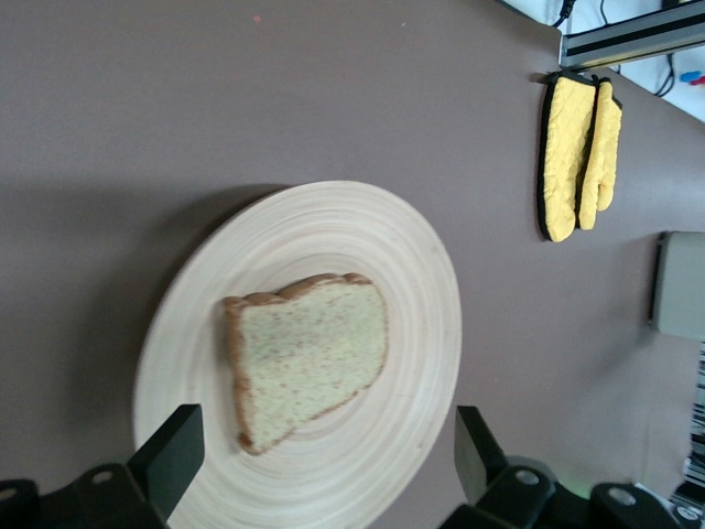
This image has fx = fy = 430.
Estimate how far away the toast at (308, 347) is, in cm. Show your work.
True span: about 11.2 cm
Opposite edges: (300, 280), (317, 416)
Apparent span = sqrt((317 - 300)^2 + (416 - 280)^2) = 137 px
Depth = focal length * true span / apparent span = 430 * 11.2 / 137 = 35.2 cm
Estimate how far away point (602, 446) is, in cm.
90.9
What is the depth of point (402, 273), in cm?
39.7
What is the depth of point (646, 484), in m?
1.20
